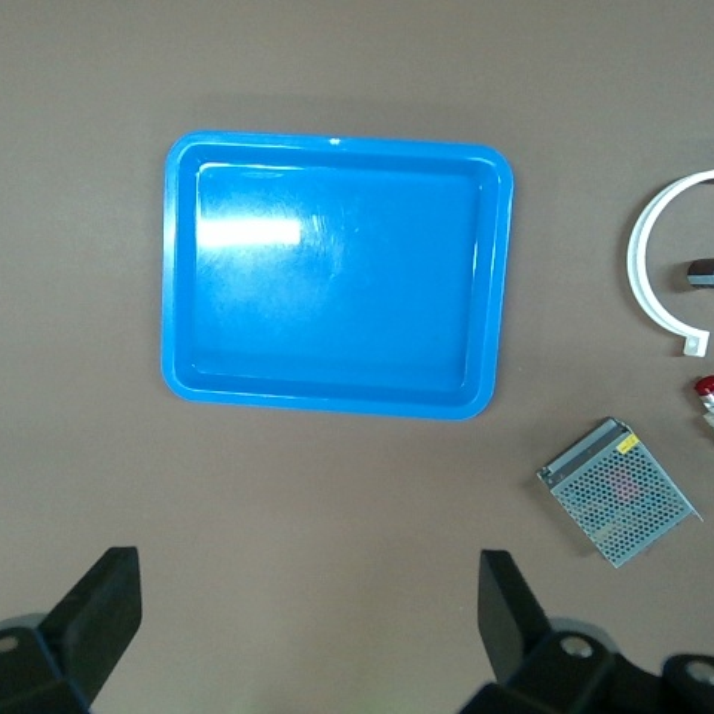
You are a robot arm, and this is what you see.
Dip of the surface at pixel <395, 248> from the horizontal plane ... 0 degrees
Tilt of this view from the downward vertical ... 7 degrees
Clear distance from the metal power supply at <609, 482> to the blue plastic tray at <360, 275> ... 0.092 m
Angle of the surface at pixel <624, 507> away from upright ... 84 degrees
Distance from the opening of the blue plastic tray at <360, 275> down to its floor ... 0.028 m
